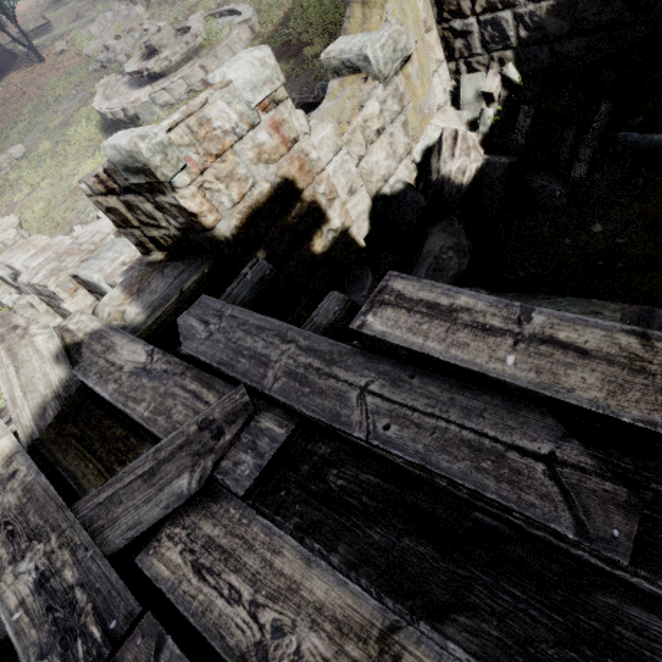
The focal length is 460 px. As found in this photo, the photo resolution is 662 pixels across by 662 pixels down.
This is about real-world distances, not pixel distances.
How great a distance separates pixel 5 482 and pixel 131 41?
2409 centimetres

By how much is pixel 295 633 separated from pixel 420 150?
5420 millimetres

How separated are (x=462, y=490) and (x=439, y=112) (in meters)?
5.77

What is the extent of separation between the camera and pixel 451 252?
4935mm

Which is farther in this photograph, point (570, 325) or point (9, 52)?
point (9, 52)

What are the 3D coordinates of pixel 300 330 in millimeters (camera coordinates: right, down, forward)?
(-146, -14, 2415)

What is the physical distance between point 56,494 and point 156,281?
176cm

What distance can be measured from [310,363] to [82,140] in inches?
696

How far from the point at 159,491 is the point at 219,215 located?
6.39 ft

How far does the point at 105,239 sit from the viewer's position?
316 inches

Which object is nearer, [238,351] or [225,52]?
[238,351]

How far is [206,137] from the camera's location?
3.15 meters

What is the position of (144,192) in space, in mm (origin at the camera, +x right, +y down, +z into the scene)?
(-1298, -997, 3335)

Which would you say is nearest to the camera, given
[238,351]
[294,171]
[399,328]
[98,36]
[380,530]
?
[380,530]

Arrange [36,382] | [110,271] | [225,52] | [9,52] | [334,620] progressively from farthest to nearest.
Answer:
1. [9,52]
2. [225,52]
3. [110,271]
4. [36,382]
5. [334,620]

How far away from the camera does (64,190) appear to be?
14.7 metres

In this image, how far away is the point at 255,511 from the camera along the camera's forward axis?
1.88 meters

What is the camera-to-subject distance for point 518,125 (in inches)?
212

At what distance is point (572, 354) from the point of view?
5.23 feet

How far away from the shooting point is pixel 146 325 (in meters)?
3.30

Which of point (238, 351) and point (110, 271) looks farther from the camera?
point (110, 271)

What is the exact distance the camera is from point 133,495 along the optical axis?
84.9 inches

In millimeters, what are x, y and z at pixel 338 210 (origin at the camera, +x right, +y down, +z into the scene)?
(90, -1148, 4279)
